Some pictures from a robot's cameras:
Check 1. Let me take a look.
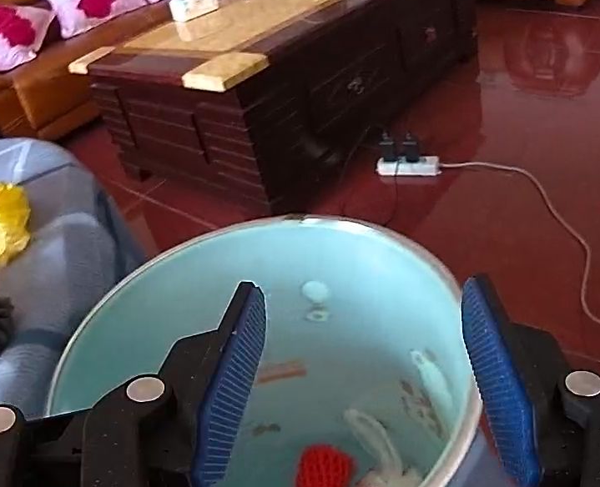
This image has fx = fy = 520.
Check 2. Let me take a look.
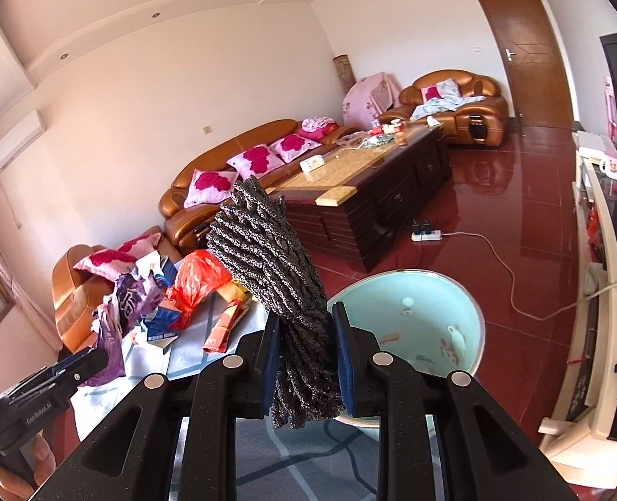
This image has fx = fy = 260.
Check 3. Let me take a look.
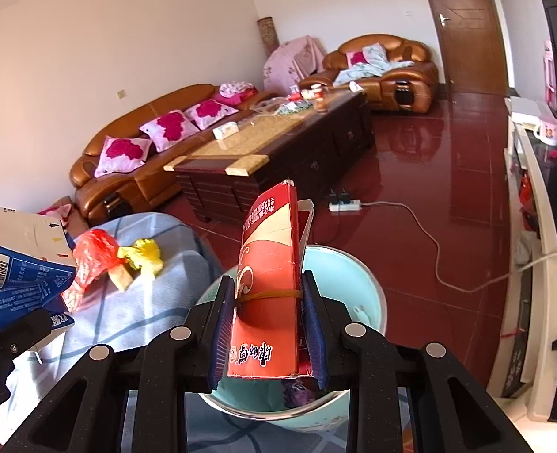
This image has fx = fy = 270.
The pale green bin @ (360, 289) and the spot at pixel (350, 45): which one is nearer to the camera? the pale green bin @ (360, 289)
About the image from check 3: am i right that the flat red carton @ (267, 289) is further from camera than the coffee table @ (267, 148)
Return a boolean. false
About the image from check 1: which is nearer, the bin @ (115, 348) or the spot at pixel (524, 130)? the bin @ (115, 348)
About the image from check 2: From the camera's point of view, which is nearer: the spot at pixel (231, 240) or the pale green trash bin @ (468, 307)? the spot at pixel (231, 240)
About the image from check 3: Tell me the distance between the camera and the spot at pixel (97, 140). 7.1 feet
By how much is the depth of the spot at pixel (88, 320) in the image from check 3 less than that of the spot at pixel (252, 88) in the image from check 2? 8.5 feet
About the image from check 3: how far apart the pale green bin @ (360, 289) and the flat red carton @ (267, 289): 0.7 feet
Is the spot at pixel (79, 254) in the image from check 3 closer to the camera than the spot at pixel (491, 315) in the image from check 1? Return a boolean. false
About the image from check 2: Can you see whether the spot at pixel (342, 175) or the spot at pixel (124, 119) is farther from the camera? the spot at pixel (124, 119)
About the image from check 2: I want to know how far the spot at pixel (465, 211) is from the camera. 4.6 feet
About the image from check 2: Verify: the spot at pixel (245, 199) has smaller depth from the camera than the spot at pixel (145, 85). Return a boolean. true
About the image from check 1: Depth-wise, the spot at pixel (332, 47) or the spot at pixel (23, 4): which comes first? the spot at pixel (332, 47)
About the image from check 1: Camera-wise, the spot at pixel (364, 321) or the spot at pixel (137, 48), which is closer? the spot at pixel (364, 321)
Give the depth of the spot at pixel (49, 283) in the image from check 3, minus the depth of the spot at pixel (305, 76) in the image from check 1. -3.6 feet
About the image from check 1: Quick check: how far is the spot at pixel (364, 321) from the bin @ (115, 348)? 0.5 feet
